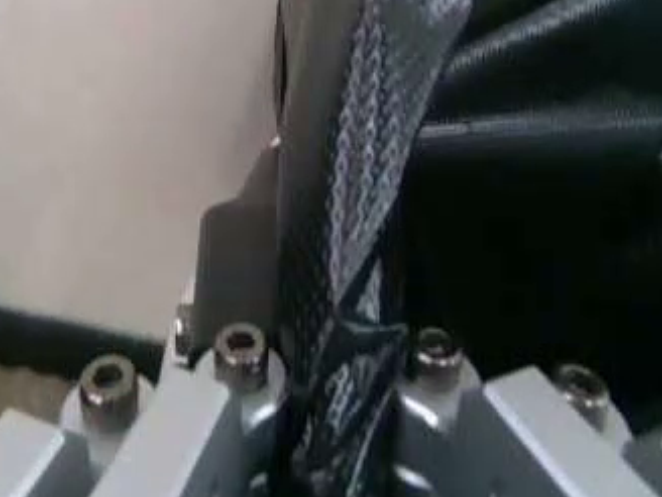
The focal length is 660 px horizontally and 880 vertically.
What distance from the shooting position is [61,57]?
0.36m

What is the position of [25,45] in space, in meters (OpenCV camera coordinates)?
(-0.177, -0.088, 0.352)

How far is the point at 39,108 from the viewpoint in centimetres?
37.8

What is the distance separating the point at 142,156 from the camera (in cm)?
41.7

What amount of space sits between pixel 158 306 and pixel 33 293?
9.6 cm

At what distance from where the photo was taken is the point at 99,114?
0.39 m

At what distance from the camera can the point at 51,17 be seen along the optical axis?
0.35 meters

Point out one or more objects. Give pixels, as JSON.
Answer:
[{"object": "garbage bag", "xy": [352, 207]}]

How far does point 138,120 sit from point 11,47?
0.274ft

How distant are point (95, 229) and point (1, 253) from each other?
0.07 m

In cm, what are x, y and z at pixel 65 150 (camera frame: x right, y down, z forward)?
(-17.2, -4.7, 40.1)

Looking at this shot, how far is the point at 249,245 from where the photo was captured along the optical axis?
113 millimetres

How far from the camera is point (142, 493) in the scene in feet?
0.23

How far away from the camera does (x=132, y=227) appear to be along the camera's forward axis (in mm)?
450
